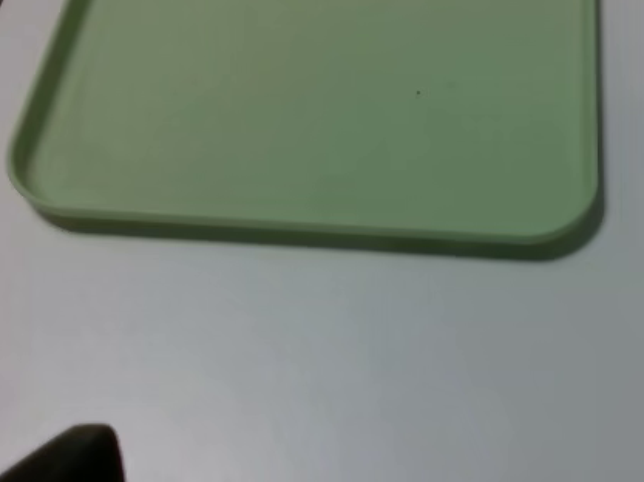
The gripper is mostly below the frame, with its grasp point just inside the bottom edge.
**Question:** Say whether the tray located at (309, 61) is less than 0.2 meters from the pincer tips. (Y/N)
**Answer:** N

